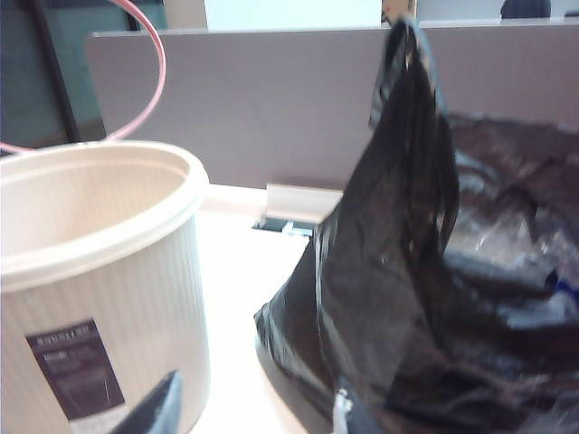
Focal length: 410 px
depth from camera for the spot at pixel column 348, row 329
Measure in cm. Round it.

Around 29 cm.

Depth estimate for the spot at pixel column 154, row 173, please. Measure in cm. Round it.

43 cm or so.

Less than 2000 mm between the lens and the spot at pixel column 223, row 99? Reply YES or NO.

YES

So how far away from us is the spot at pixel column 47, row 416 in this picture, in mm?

Estimated at 304 mm.

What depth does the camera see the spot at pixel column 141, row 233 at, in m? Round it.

The depth is 0.28 m.

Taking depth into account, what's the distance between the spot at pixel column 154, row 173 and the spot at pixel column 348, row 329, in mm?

My estimate is 262 mm.

